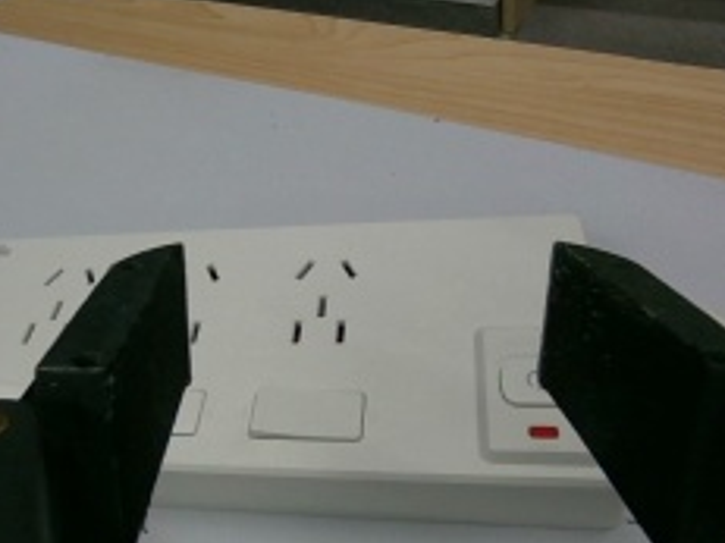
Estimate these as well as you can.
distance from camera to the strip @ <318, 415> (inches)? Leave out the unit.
6.9
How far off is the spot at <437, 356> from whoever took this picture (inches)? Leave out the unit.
7.2
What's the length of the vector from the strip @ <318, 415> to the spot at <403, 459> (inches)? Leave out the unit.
1.0
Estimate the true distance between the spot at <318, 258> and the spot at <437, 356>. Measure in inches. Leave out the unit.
2.0
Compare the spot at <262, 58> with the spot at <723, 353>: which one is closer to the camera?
spot at <723, 353>
